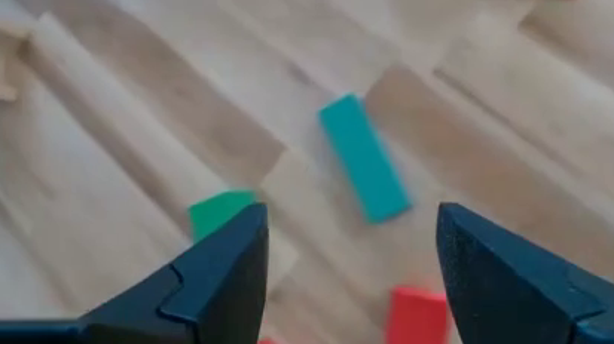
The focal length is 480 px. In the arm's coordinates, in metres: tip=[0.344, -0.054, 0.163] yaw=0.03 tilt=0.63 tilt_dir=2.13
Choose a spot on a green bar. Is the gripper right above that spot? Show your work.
Green bar: pixel (364, 157)
Where the gripper would land: (438, 222)
Gap right in the image ≈ -0.037 m
Gap up in the image ≈ 0.036 m
Image right, in the arm's axes = (cos(yaw), sin(yaw)) = (cos(0.03), sin(0.03)) = (1.000, 0.030)
Image up, in the arm's axes = (-sin(yaw), cos(yaw)) = (-0.030, 1.000)
Move = gap right · image right + gap up · image up = -0.037 · (1.000, 0.030) + 0.036 · (-0.030, 1.000) = (-0.038, 0.035) m
Target = tip + move = (0.344, -0.054) + (-0.038, 0.035) = (0.306, -0.019) m
Distance to move = √((-0.038)² + 0.035²) = 0.052 m
Lined up (within 0.02 m)? 0.052 ≥ 0.02, so no
